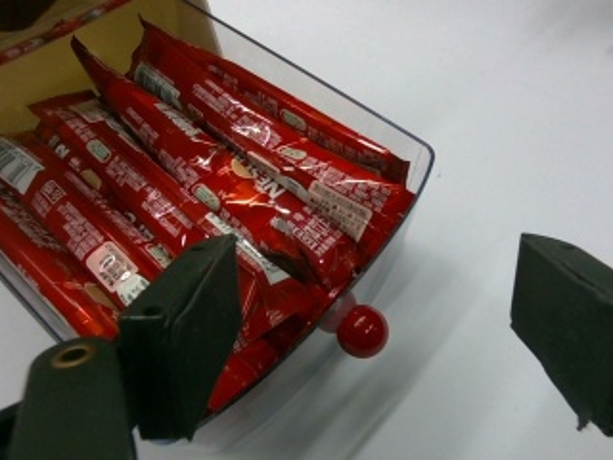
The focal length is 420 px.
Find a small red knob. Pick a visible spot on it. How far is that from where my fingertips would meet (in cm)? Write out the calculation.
Where the fingertips would meet: at (380, 257), depth ≈ 11.4 cm
Small red knob: at (363, 332), depth ≈ 13.4 cm
Ahead = object depth - fingertip depth = 13.4 - 11.4 = 2.0 cm
Right of the fingertips ≈ -0.4 cm
Down from the fingertips ≈ 2.6 cm
Total distance = sqrt(ahead^2 + right^2 + down^2) = sqrt(2.0^2 + (-0.4)^2 + 2.6^2) = 3.3 cm
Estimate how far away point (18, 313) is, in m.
0.192
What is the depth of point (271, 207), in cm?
14.7
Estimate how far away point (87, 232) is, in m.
0.136
